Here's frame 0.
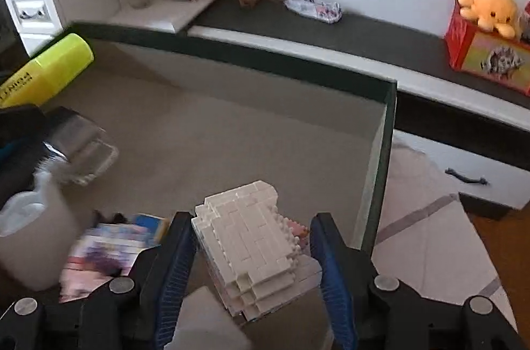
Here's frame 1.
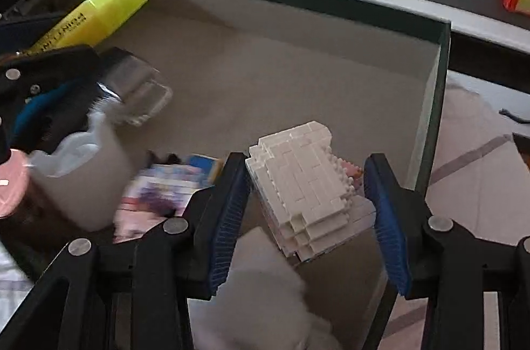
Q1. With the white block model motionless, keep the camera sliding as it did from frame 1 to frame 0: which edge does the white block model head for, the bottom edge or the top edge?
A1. The bottom edge.

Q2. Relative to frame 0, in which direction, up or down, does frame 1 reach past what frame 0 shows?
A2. Down.

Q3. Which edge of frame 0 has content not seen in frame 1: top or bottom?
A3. Top.

